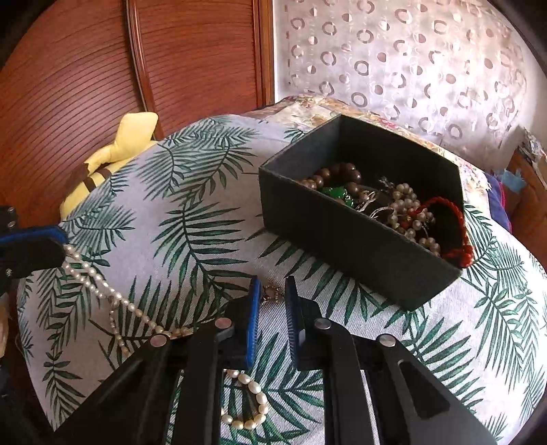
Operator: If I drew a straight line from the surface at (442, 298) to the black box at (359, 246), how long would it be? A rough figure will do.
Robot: 4 inches
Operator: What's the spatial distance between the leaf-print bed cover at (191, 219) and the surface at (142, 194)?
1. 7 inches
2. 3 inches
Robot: 2
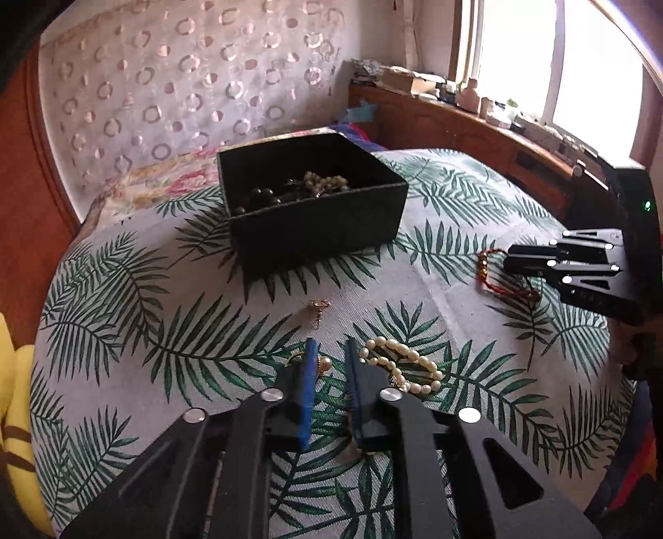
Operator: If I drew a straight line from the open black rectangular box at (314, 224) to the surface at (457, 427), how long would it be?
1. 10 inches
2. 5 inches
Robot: 2
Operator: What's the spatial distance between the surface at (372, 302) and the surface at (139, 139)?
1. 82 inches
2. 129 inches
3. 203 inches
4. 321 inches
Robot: 1
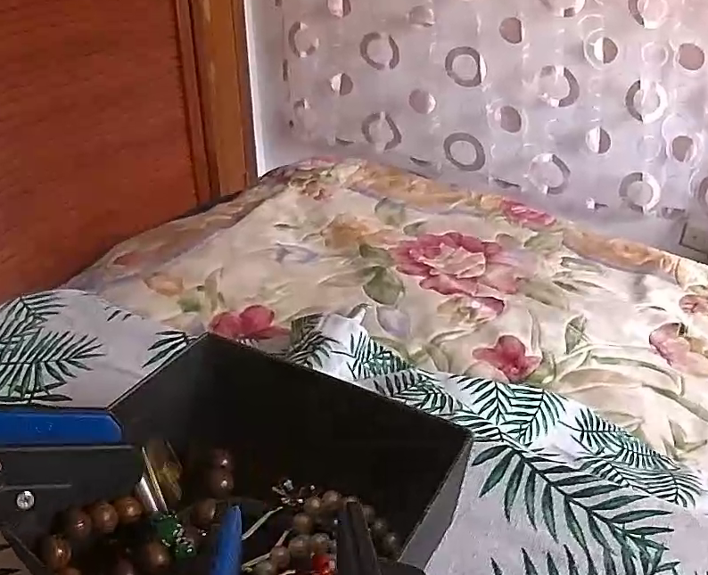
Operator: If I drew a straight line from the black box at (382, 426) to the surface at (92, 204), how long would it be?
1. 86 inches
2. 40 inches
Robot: 2
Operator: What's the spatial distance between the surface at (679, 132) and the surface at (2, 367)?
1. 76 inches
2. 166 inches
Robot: 1
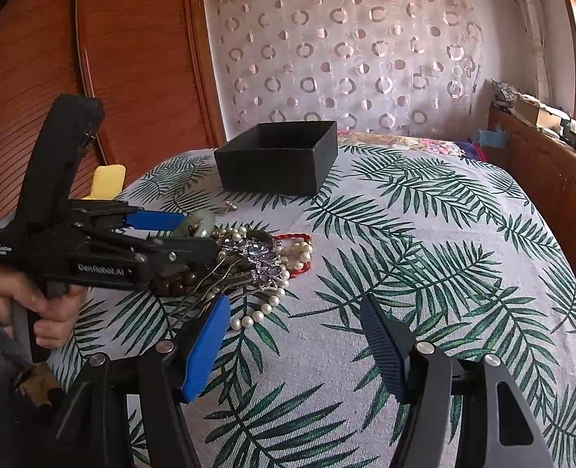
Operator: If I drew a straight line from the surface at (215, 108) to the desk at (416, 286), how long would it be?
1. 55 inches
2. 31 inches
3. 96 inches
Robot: 3
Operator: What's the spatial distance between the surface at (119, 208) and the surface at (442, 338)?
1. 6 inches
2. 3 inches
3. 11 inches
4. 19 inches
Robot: 3
